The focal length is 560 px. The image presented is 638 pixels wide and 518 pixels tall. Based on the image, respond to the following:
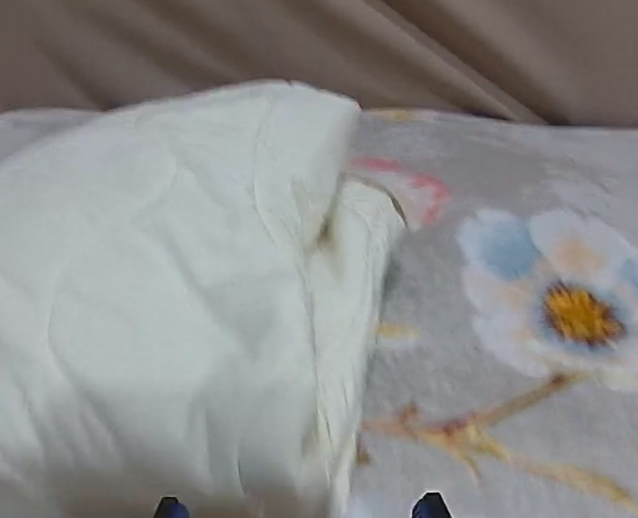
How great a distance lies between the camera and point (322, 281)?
0.234 metres

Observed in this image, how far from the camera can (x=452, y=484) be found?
0.728 feet

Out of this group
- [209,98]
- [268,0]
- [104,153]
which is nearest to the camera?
[104,153]

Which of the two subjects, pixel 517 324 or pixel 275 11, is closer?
pixel 517 324

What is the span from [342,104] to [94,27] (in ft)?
1.155

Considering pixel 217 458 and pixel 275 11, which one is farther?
pixel 275 11

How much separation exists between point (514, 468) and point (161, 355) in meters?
0.162

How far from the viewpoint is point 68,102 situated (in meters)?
0.576

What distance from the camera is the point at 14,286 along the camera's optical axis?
0.619ft

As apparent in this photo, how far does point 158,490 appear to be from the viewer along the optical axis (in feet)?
0.513

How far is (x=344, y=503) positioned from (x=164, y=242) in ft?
0.386

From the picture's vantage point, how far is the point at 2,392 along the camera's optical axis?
0.543ft

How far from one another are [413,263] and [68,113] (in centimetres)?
42.6

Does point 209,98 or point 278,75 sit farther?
point 278,75

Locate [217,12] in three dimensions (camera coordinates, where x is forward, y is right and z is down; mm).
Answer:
(502, -93, -242)

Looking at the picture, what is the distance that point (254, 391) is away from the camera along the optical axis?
15.2cm

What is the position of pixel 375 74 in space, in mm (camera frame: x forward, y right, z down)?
(538, 56, -185)

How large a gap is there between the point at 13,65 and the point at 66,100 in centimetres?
8.0

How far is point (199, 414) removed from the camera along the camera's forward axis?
0.151 metres

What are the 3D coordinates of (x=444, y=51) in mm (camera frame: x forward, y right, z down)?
(518, 122, -207)

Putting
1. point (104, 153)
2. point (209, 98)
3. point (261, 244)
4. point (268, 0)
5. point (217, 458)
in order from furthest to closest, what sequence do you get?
point (268, 0) → point (209, 98) → point (104, 153) → point (261, 244) → point (217, 458)

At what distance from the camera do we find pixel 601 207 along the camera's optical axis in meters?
0.402

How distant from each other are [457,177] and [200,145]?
0.240 m
